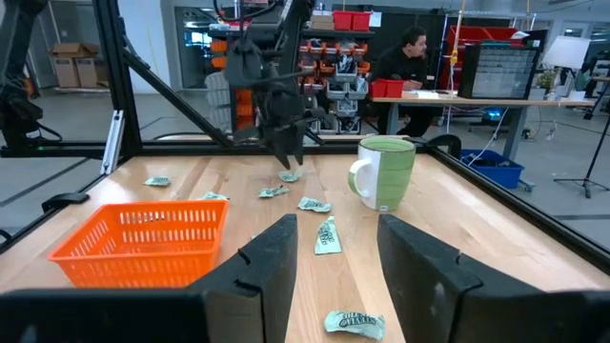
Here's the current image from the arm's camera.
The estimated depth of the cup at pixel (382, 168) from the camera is 45.4 cm.
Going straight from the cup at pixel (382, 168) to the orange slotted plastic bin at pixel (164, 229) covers 30.9 cm.
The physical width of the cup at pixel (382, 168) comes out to 8.9 cm.
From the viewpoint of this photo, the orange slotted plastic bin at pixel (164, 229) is 38.8 cm away.
